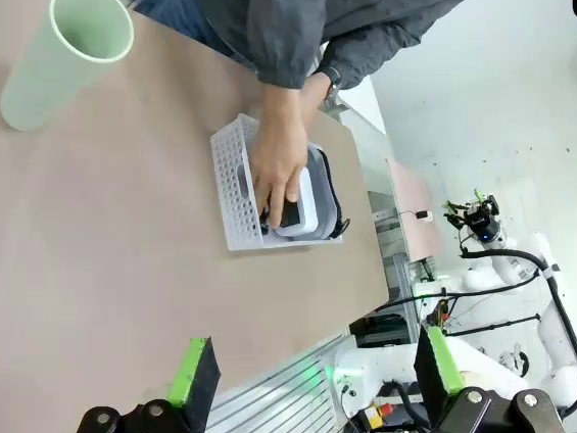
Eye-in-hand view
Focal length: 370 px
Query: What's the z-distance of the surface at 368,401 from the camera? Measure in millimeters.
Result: 995 millimeters
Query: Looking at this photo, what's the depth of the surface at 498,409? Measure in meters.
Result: 0.083 meters
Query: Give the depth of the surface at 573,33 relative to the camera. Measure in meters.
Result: 1.971 meters
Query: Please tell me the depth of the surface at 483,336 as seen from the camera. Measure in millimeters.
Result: 2929 millimeters
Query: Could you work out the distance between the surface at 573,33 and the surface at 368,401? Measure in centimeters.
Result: 294.0 centimeters
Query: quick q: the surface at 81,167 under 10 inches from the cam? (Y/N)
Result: N
